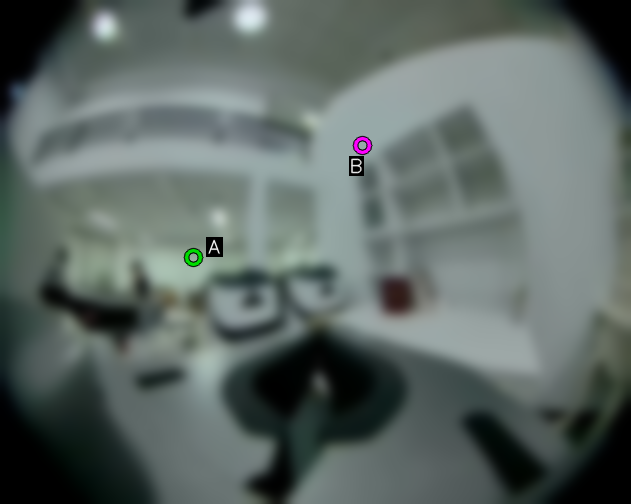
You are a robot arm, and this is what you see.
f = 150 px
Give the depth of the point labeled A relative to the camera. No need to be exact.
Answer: ~15 feet.
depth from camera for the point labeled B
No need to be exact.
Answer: ~5 feet.
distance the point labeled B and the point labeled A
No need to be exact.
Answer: ~20 feet.
